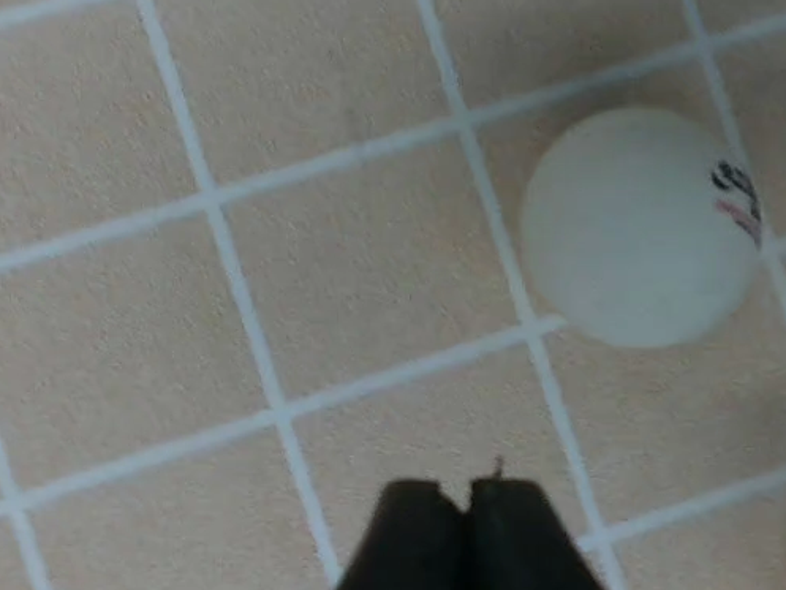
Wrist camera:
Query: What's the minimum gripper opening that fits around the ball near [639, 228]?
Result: 4.0 centimeters
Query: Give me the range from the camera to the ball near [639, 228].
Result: 22.8 centimeters
